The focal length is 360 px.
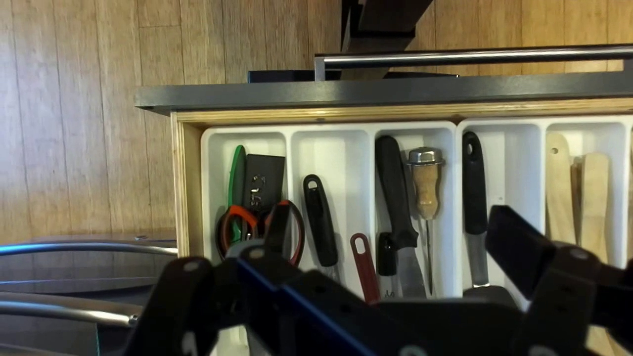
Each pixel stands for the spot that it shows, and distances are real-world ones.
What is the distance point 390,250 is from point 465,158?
13.3 centimetres

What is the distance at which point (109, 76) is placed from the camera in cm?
133.1

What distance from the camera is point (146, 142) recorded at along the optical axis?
52.77 inches

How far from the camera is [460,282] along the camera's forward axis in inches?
15.76

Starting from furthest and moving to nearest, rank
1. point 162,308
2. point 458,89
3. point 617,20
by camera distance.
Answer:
1. point 617,20
2. point 458,89
3. point 162,308

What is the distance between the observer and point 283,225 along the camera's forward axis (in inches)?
5.37

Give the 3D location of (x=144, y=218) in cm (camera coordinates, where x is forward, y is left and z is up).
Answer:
(135.2, 65.0, -14.6)

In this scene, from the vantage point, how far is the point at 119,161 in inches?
53.10

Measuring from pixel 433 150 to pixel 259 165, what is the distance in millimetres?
201

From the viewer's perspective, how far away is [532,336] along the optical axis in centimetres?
7.3

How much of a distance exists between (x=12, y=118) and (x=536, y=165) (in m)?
1.697

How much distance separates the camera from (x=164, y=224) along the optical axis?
1.348 metres

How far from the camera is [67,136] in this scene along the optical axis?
1352 millimetres

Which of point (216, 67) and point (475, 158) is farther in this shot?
point (216, 67)

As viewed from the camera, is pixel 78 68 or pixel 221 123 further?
pixel 78 68

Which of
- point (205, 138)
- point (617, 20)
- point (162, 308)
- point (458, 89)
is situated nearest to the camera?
point (162, 308)

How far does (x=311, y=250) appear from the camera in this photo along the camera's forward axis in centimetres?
43.7

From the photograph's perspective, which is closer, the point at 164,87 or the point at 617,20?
the point at 164,87

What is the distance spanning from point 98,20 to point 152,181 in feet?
2.014

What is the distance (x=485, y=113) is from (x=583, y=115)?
11.6 centimetres

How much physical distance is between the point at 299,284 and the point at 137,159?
4.665 ft

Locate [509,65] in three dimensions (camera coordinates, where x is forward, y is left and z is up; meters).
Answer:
(0.385, -0.202, 0.121)

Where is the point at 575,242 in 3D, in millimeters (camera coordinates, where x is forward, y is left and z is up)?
(396, -279, -68)
